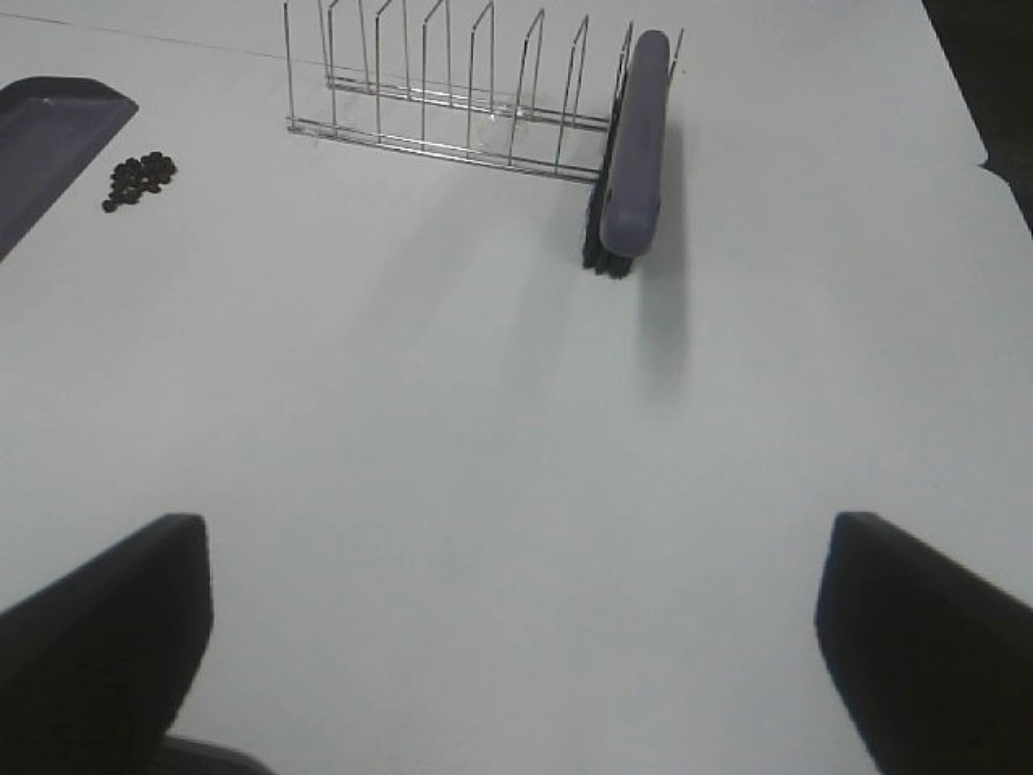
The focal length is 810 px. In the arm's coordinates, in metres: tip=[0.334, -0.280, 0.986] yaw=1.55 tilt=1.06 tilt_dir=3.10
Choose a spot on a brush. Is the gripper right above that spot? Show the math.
Brush: at (633, 146)
Going straight down, the gripper lands: below the picture
Offset right in the picture ~ 0.077 m
Offset up in the picture ~ 0.317 m
Picture right, in the arm's axes = (cos(yaw), sin(yaw)) = (cos(1.55), sin(1.55)) = (0.021, 1.000)
Picture up, in the arm's axes = (-sin(yaw), cos(yaw)) = (-1.000, 0.021)
Move = offset right * picture right + offset up * picture up = 0.077 * (0.021, 1.000) + 0.317 * (-1.000, 0.021) = (-0.315, 0.084) m
New position = tip + move = (0.334, -0.280) + (-0.315, 0.084) = (0.019, -0.196) m
Length of the move = sqrt((-0.315)**2 + 0.084**2) = 0.326 m
Lined up (within 0.02 m)? 0.326 >= 0.02, so no
